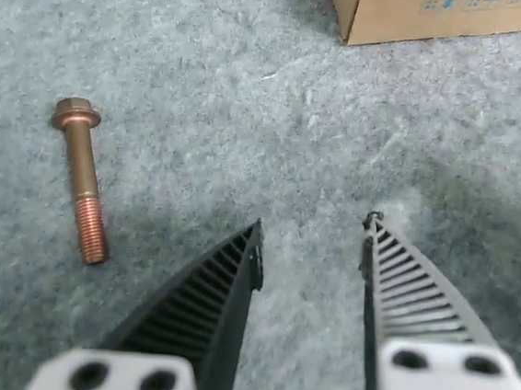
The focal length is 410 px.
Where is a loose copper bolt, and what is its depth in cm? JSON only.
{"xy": [79, 182], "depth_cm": 17.8}
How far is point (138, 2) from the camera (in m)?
0.229
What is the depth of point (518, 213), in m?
0.190
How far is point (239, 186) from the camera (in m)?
0.189
